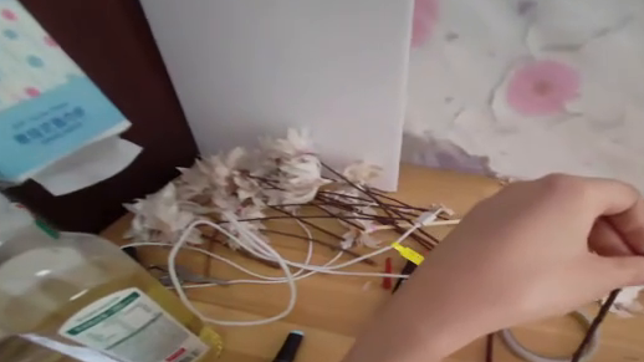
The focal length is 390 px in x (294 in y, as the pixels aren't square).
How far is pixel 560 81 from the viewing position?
426 millimetres

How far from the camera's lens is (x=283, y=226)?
0.485 meters

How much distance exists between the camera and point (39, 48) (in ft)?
1.191

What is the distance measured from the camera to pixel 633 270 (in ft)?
0.451

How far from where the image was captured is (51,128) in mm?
366

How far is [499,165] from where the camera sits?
1.725ft

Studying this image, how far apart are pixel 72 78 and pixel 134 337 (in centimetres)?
27.0

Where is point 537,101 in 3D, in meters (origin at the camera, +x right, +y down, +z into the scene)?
(0.249, -0.123, 0.450)

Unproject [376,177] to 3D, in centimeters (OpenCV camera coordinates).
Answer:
(7.0, -0.6, 50.4)

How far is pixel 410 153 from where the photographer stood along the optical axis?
57.6 centimetres

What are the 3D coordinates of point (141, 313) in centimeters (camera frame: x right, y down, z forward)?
(-11.0, 11.0, 25.3)

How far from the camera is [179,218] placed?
0.463 m

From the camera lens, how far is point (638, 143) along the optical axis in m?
0.434
